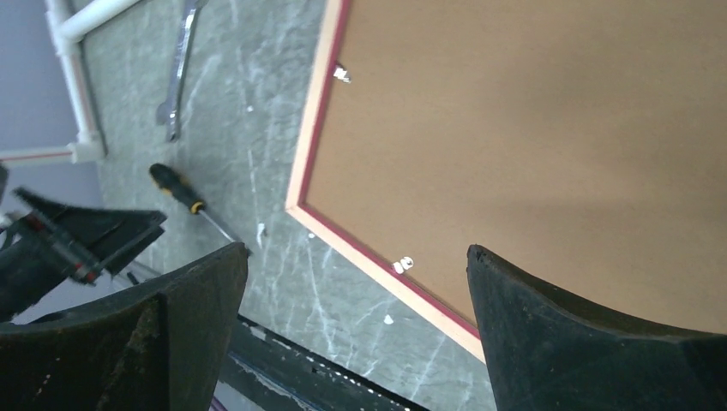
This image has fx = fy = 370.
please estimate depth for the surface at column 273, row 128
Answer in inches. 14.1 in.
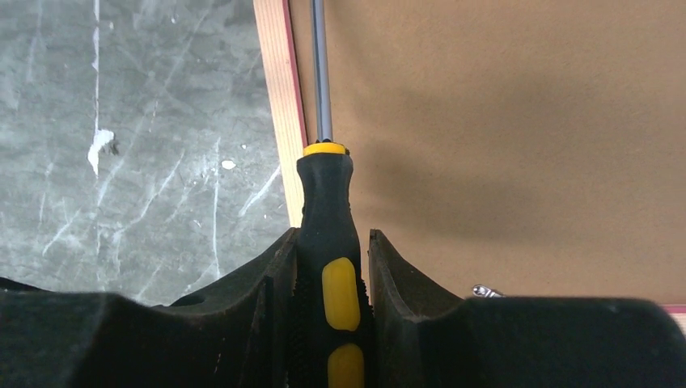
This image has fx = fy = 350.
please estimate depth for the surface at column 289, row 40
Answer in inches. 7.0 in.
